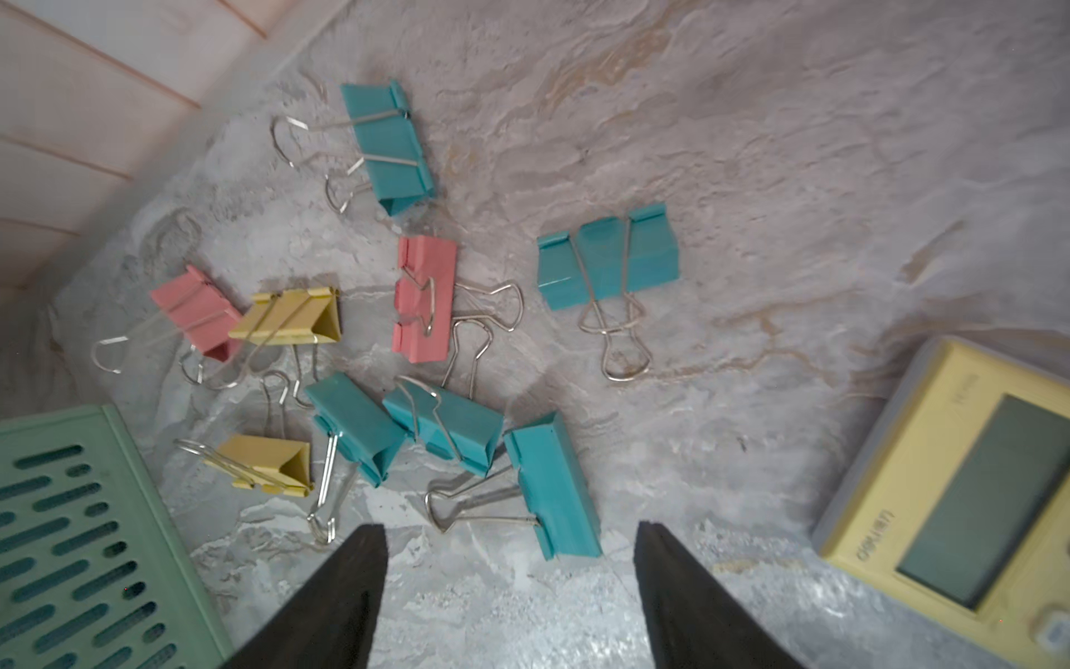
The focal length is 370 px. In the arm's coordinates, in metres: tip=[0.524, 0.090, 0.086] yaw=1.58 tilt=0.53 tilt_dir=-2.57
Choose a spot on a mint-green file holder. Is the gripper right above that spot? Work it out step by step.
Mint-green file holder: at (76, 522)
Where the gripper would land: (558, 463)
Offset right in the image ≈ -0.257 m
Offset up in the image ≈ -0.051 m
Image right, in the arm's axes = (cos(yaw), sin(yaw)) = (cos(1.58), sin(1.58)) = (-0.009, 1.000)
Image up, in the arm's axes = (-sin(yaw), cos(yaw)) = (-1.000, -0.009)
Move = offset right × image right + offset up × image up = -0.257 × (-0.009, 1.000) + (-0.051) × (-1.000, -0.009) = (0.053, -0.257) m
Target = tip + move = (0.524, 0.090) + (0.053, -0.257) = (0.577, -0.167) m
Length of the move = √(0.053² + (-0.257)²) = 0.262 m
Lined up (within 0.02 m)? 0.262 ≥ 0.02, so no
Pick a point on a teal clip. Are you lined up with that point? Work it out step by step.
Teal clip: at (553, 486)
Where the gripper would land: (558, 463)
Offset right in the image ≈ -0.002 m
Offset up in the image ≈ -0.010 m
Image right, in the arm's axes = (cos(yaw), sin(yaw)) = (cos(1.58), sin(1.58)) = (-0.009, 1.000)
Image up, in the arm's axes = (-sin(yaw), cos(yaw)) = (-1.000, -0.009)
Move = offset right × image right + offset up × image up = -0.002 × (-0.009, 1.000) + (-0.010) × (-1.000, -0.009) = (0.010, -0.002) m
Target = tip + move = (0.524, 0.090) + (0.010, -0.002) = (0.534, 0.088) m
Length of the move = √(0.010² + (-0.002)²) = 0.010 m
Lined up (within 0.02 m)? 0.010 < 0.02, so yes
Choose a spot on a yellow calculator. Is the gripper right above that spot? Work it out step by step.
Yellow calculator: at (954, 497)
Where the gripper would land: (558, 463)
Offset right in the image ≈ 0.124 m
Offset up in the image ≈ 0.002 m
Image right, in the arm's axes = (cos(yaw), sin(yaw)) = (cos(1.58), sin(1.58)) = (-0.009, 1.000)
Image up, in the arm's axes = (-sin(yaw), cos(yaw)) = (-1.000, -0.009)
Move = offset right × image right + offset up × image up = 0.124 × (-0.009, 1.000) + 0.002 × (-1.000, -0.009) = (-0.003, 0.124) m
Target = tip + move = (0.524, 0.090) + (-0.003, 0.124) = (0.521, 0.214) m
Length of the move = √((-0.003)² + 0.124²) = 0.124 m
Lined up (within 0.02 m)? 0.124 ≥ 0.02, so no
